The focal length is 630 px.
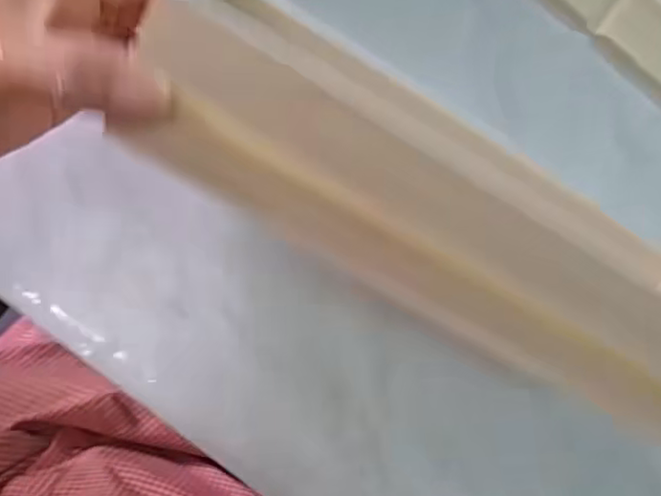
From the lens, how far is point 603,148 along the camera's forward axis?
16.70 inches

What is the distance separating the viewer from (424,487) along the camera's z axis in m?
0.372

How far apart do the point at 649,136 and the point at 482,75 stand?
0.113 meters

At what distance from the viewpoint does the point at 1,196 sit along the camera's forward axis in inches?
13.82

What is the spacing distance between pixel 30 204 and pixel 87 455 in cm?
16.6

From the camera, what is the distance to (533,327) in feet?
0.827

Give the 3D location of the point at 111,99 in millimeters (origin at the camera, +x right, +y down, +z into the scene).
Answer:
(-73, -48, 210)

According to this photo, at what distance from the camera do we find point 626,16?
0.427 metres

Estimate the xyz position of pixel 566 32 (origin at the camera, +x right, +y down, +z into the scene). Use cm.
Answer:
(14.5, -13.1, 41.7)

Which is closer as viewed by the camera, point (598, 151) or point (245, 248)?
point (245, 248)

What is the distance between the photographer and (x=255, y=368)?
0.365m

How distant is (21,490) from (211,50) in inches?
11.38

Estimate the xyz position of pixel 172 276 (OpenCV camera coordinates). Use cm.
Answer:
(-9.3, 1.8, 36.2)

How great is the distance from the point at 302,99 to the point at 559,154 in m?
0.257

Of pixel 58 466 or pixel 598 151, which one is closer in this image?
pixel 58 466

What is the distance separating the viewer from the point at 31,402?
0.406 metres

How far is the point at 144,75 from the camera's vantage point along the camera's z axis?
0.211 meters

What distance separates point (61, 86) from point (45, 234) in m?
0.177

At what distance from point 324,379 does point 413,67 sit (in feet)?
0.666

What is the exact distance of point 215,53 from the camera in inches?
8.41
